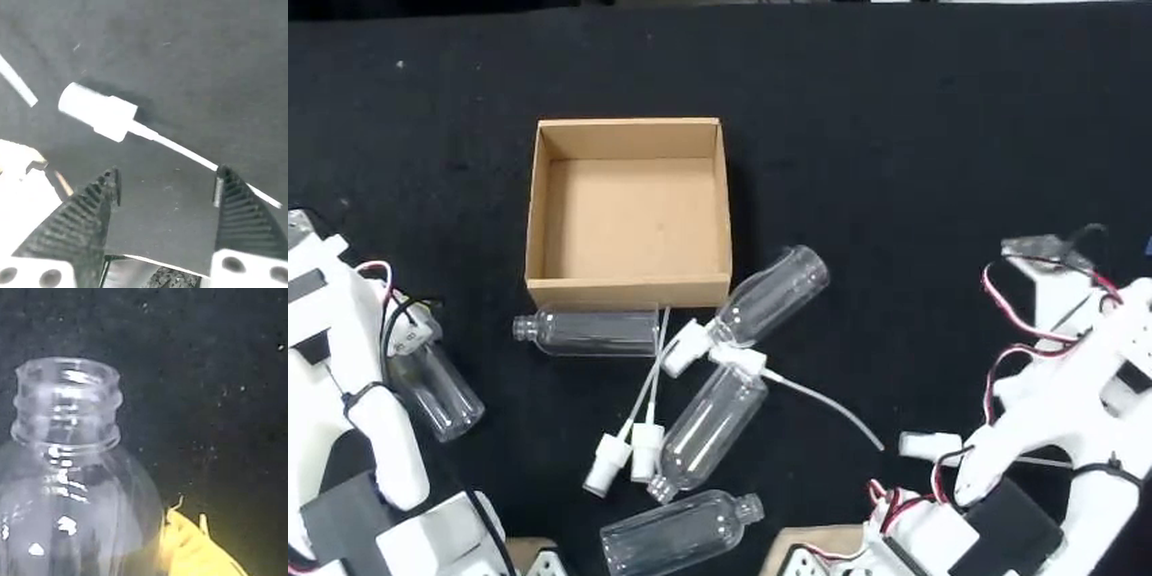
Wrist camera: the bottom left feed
Weighing the spot at pixel (220, 288) against the bottle at (60, 538) for camera distance, the nearer is the bottle at (60, 538).
Measured point to point, the spot at pixel (262, 406) and the bottle at (60, 538) are 2.6 inches apart.
Along the camera's viewing axis, the spot at pixel (233, 554) is 6.2 inches out.
The spot at pixel (145, 430) has a depth from the camera of 5.6 inches.
